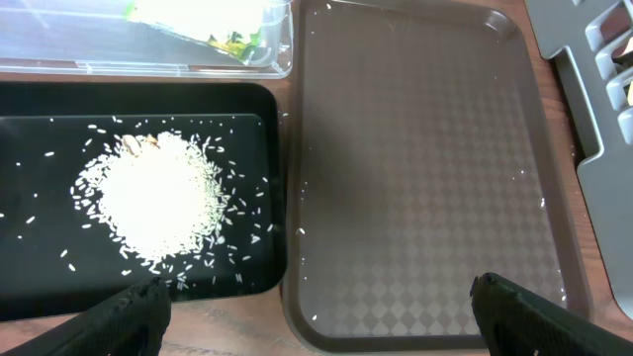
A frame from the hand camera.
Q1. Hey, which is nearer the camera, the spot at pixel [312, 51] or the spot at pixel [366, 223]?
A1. the spot at pixel [366, 223]

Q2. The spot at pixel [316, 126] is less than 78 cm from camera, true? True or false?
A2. true

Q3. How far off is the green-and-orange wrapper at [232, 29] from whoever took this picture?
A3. 32 cm

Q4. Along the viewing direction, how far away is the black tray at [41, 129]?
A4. 29 cm

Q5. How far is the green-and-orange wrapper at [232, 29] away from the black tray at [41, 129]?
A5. 20 cm

